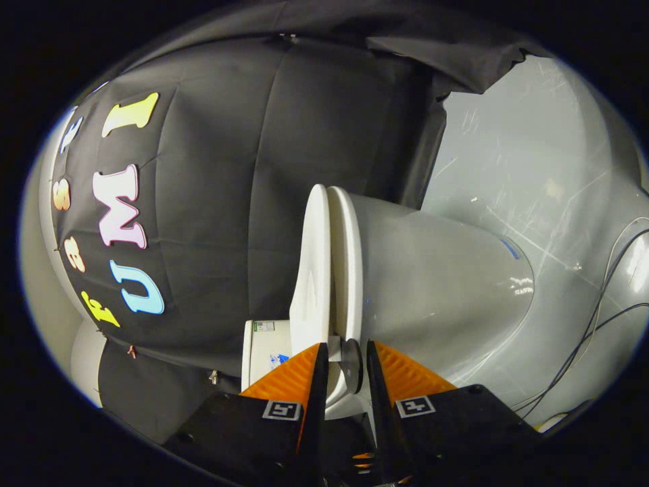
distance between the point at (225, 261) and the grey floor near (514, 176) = 35.5 in
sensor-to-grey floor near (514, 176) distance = 12.6 in
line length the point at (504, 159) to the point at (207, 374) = 71.4 in
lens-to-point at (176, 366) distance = 38.9 in
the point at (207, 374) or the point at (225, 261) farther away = the point at (207, 374)
